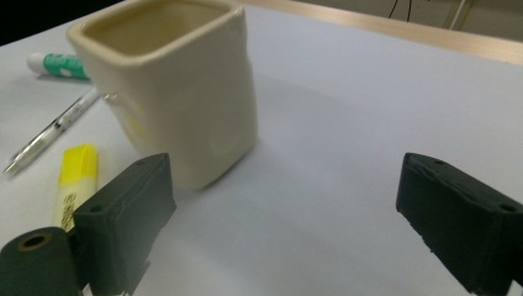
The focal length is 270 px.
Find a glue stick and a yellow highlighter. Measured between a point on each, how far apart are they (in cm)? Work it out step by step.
Glue stick: at (58, 64), depth ≈ 30.5 cm
Yellow highlighter: at (77, 186), depth ≈ 18.9 cm
Offset across the image ≈ 16.0 cm
Depth offset = 30.5 - 18.9 = 11.6 cm
Straight-line distance = √(offset across the image² + depth offset²) = √(16.0² + 11.6²) = 19.8 cm
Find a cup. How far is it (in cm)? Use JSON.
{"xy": [184, 102], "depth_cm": 13.8}
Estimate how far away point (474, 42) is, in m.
0.345
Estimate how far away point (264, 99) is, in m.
0.262
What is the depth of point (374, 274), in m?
0.148
